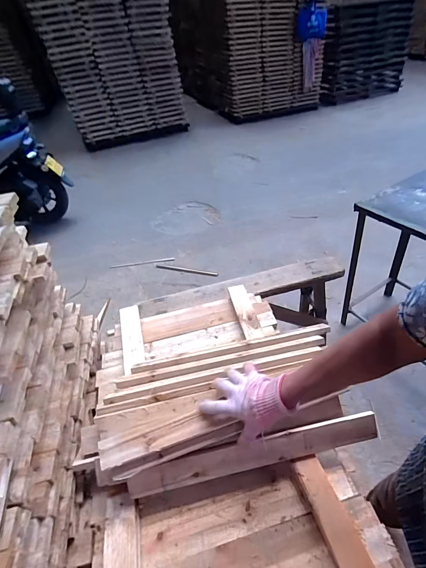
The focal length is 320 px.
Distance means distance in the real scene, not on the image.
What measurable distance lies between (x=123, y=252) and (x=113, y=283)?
0.300 m

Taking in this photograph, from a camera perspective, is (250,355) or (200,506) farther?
(250,355)

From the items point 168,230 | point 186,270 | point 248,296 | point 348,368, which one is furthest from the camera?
point 168,230

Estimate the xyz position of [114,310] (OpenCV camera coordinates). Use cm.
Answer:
(-58.8, 18.3, 201.9)

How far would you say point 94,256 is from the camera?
2409mm

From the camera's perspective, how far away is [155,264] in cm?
233.1

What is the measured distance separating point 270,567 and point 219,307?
0.639 meters

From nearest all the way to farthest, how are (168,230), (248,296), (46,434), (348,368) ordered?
(348,368), (46,434), (248,296), (168,230)

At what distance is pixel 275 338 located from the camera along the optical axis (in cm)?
77.6

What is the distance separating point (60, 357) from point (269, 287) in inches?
34.94

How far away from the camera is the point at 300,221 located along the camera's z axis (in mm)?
2497

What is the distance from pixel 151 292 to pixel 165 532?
1656 mm

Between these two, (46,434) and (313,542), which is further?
(46,434)

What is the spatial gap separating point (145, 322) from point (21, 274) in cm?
39.6

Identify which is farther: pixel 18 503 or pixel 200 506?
pixel 200 506

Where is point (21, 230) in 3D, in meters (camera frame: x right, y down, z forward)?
(-0.414, -0.110, 0.761)

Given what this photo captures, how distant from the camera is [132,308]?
0.965 metres

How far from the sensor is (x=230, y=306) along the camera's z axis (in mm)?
979

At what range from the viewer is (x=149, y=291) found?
2.134 meters

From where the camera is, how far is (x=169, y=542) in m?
0.537

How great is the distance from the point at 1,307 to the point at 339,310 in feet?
5.145

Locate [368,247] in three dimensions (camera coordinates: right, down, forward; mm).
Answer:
(1106, -239, 2161)

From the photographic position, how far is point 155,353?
2.893 ft
